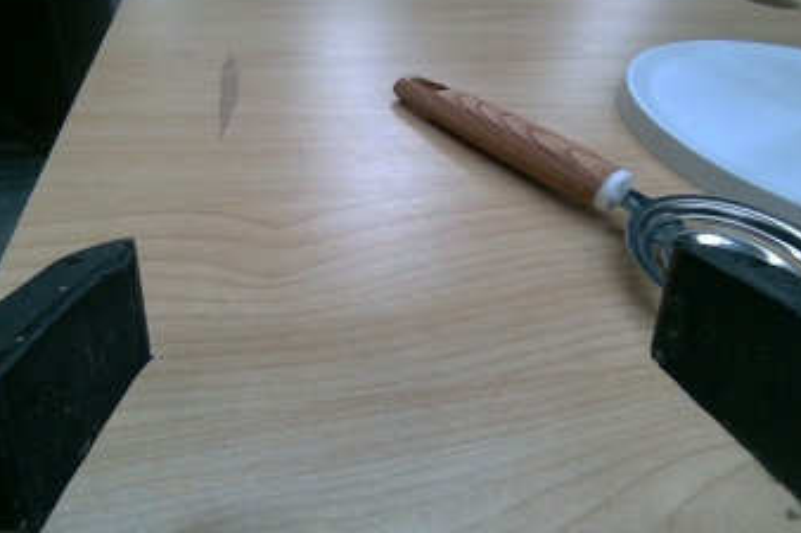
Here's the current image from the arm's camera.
Query: Give your best guess for how wide the wood-grain handle at <543, 155> is. (in m)
Result: 0.019
Query: Q: distance between the wood-grain handle at <543, 155> and the wooden-handled steel scoop at <676, 219> (m)?
Result: 0.053
Query: From the camera, how far is the wooden-handled steel scoop at <676, 219> (m)?
Result: 0.182
